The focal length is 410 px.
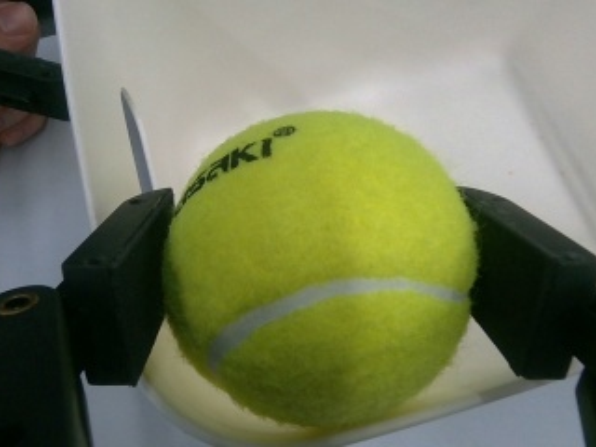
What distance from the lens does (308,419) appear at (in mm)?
77

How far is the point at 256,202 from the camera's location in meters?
0.07

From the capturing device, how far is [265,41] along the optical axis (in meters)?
0.22

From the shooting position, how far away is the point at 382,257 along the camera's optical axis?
71 mm

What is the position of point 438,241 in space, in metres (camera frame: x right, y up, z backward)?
(0.026, -0.003, -0.076)

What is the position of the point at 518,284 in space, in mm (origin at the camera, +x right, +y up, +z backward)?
(43, -12, -80)

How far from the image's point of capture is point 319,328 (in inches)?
2.71

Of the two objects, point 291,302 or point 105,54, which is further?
point 105,54

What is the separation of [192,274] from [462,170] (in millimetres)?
226

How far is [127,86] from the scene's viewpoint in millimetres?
159

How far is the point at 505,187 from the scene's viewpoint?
0.26m

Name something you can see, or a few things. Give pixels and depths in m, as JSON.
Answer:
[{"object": "yellow-green tennis ball", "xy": [321, 270], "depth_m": 0.069}]

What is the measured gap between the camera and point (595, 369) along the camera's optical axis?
0.07 metres

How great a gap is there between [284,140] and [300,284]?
0.03 m

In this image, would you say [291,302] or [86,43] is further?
[86,43]

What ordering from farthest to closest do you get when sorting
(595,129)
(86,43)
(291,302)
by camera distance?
1. (595,129)
2. (86,43)
3. (291,302)

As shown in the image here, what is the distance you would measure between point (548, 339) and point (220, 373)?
0.201 feet

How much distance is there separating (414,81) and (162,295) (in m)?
0.24
